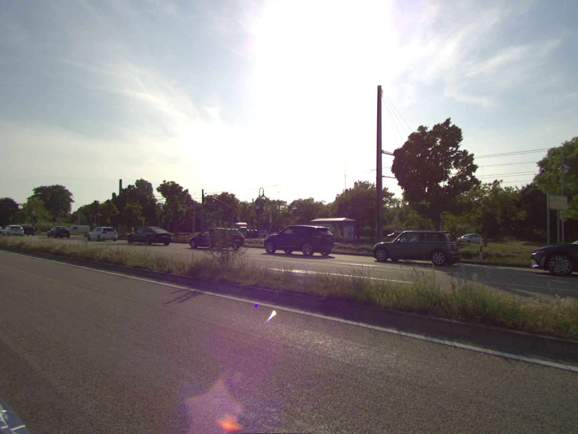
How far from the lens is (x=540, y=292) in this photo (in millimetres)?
7975

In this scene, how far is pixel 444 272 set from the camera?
1174 cm

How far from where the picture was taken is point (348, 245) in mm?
27416

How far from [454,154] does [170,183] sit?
30.4m

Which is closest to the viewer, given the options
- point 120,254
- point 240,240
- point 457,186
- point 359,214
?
point 120,254

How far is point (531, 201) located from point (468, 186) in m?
46.3

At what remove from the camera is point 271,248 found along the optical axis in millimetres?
20560

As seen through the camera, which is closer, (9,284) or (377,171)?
(9,284)

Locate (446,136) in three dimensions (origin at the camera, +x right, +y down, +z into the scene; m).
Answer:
(7.88, -3.94, 18.38)

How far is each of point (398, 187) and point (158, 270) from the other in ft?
45.5

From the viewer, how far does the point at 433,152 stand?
64.6 ft

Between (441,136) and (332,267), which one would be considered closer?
(332,267)

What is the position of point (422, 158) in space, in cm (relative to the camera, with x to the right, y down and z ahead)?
(675, -287, 1855)

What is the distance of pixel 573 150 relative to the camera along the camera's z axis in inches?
1154

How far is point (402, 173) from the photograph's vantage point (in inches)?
754

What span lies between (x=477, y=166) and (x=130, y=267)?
17.1 m

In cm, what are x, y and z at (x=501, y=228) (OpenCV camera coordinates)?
(3700, 185, 6439)

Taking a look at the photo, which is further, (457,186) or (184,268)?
(457,186)

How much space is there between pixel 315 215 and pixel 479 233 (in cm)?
3311

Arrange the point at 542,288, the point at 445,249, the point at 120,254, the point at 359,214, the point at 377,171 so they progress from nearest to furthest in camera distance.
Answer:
the point at 542,288 → the point at 120,254 → the point at 445,249 → the point at 377,171 → the point at 359,214

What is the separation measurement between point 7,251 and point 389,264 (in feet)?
64.7

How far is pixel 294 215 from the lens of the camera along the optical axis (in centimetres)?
7565

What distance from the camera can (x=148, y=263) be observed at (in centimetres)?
1047
